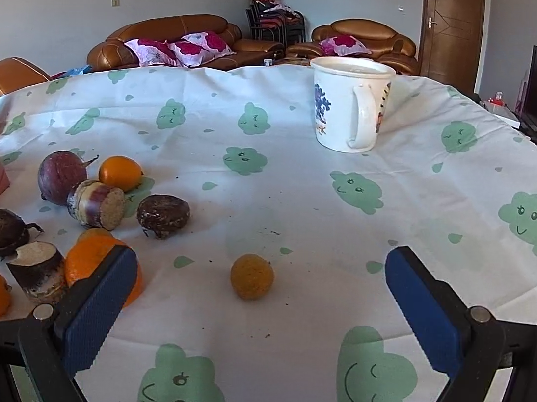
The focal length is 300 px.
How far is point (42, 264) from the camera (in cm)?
13.0
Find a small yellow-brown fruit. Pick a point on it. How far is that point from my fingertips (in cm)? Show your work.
Where the fingertips would meet: pixel (262, 244), depth ~ 12.9 cm
Small yellow-brown fruit: pixel (251, 276), depth ~ 16.2 cm
Ahead = object depth - fingertip depth = 16.2 - 12.9 = 3.3 cm
Right of the fingertips ~ -0.6 cm
Down from the fingertips ~ 2.9 cm
Distance = sqrt(ahead**2 + right**2 + down**2) = sqrt(3.3**2 + (-0.6)**2 + 2.9**2) = 4.4 cm
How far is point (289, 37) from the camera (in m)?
3.869
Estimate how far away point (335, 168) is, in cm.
30.2
